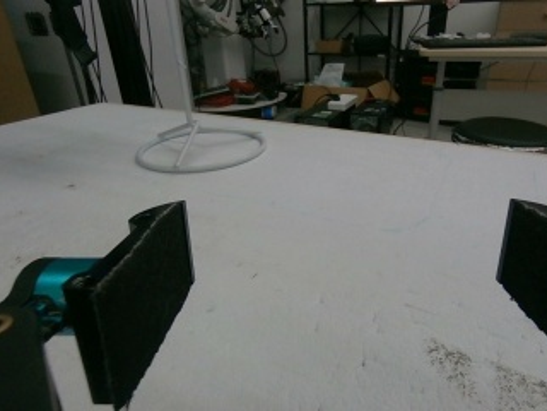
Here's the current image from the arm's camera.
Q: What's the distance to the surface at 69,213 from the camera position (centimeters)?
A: It's about 29.9 cm away.
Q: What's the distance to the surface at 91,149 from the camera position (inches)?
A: Depth: 17.3 in.
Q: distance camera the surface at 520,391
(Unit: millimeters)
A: The camera is 135 mm from the surface at 520,391.
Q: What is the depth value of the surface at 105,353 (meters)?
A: About 0.063 m.
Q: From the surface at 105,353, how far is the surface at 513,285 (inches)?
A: 3.7 in or so.
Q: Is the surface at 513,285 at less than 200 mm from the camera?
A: yep
